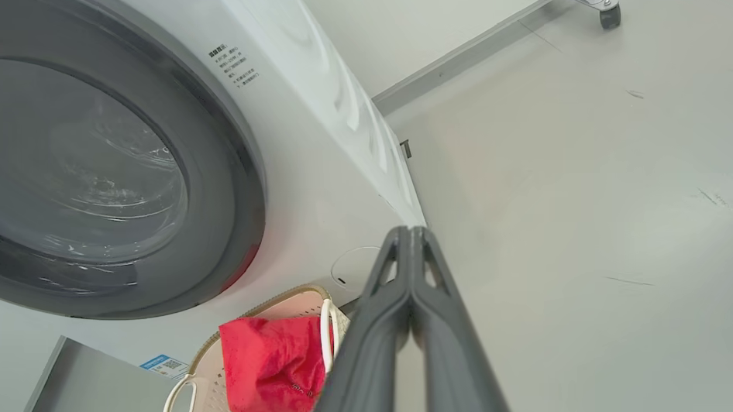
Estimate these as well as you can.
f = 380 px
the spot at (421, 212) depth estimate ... 29.1 inches
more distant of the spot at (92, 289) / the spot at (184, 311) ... The spot at (184, 311)
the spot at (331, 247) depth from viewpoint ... 23.0 inches
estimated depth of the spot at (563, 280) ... 20.3 inches
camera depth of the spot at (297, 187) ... 20.3 inches
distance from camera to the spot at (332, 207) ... 21.3 inches
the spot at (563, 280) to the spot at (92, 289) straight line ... 26.3 inches
